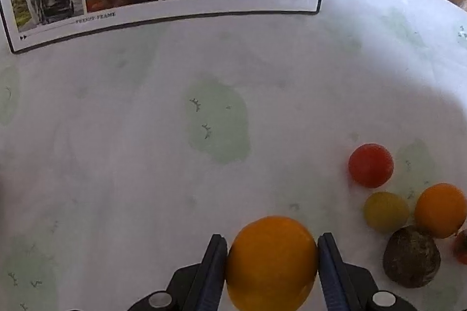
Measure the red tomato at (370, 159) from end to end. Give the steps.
Physical size ≈ 2.8 cm
Opposite edges: (370, 143), (370, 188)
Size in the image = 188 - 143 = 45 px
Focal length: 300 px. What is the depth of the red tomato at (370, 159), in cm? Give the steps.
Depth = focal length · physical size / size in the image = 300 · 2.8 / 45 = 18.7 cm
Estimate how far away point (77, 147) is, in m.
0.168
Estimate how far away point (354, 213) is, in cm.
18.8
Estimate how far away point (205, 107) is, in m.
0.199
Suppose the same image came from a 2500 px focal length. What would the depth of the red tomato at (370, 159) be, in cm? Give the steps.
Depth = focal length · physical size / size in the image = 2500 · 2.8 / 45 = 155.6 cm
